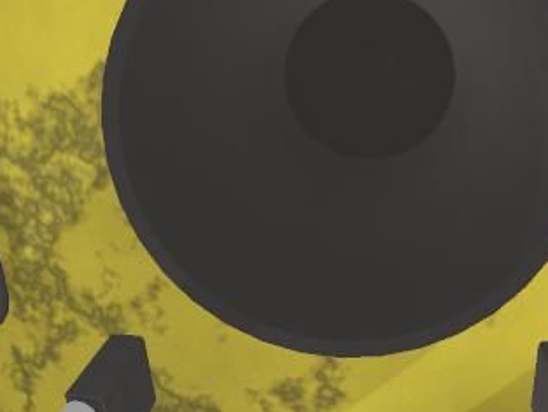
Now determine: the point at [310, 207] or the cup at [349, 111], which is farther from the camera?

The cup at [349, 111].

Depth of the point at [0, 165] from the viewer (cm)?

Roughly 19.3 centimeters.

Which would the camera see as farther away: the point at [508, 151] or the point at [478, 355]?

The point at [478, 355].

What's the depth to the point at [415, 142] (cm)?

Roughly 16.0 centimeters.

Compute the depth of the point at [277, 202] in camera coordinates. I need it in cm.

Roughly 13.0 centimeters.

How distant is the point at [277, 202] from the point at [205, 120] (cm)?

Roughly 2.3 centimeters.

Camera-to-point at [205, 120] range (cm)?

Roughly 12.0 centimeters.

